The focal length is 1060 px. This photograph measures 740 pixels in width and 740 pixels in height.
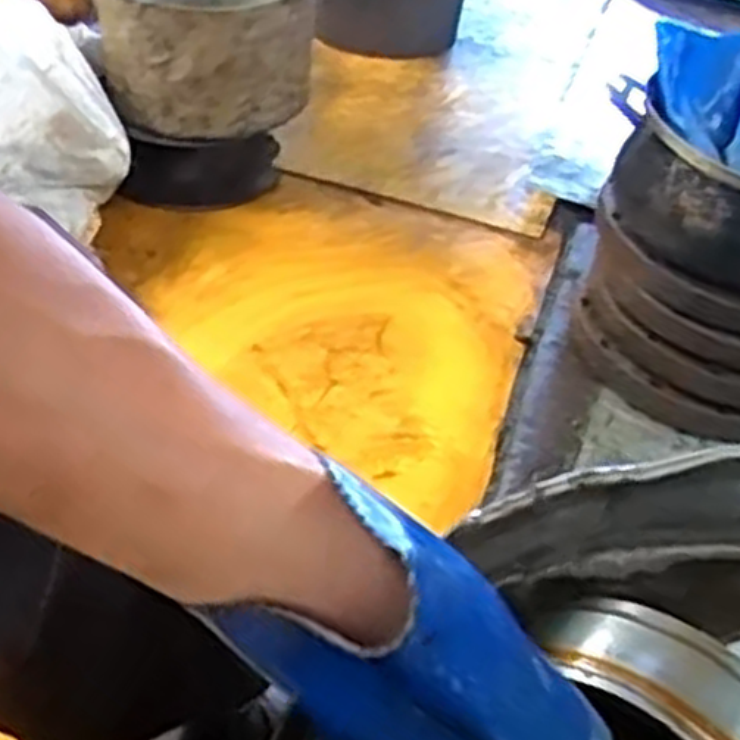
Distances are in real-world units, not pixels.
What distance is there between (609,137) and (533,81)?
0.18m

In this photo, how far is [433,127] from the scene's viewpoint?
5.226ft

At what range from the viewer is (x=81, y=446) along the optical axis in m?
0.34

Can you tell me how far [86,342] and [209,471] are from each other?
0.06 metres

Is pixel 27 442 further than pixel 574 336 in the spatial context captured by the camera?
No

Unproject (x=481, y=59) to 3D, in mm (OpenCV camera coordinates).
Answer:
(192, -532, 1783)

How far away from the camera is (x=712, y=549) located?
22.71 inches

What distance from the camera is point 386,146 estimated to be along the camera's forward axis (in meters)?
1.55

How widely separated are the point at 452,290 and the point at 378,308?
3.96 inches

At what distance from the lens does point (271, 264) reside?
4.382 feet

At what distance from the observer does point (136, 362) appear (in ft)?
1.16

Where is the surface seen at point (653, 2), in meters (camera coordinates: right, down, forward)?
(0.520, -0.675, 1.922)

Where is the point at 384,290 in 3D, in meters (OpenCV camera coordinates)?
(0.017, -0.098, 1.290)

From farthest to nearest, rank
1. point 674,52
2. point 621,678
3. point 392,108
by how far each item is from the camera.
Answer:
point 392,108
point 674,52
point 621,678

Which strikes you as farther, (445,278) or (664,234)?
(445,278)

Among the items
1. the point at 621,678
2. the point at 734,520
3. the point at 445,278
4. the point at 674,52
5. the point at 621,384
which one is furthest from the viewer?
the point at 445,278

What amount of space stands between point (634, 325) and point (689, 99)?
0.770 feet

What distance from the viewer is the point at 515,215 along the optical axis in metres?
1.44

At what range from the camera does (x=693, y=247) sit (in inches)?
40.90

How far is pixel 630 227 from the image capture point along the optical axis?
1082 mm

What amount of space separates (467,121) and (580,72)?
276 millimetres

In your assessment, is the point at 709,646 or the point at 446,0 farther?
the point at 446,0

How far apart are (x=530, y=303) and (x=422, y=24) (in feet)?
2.15
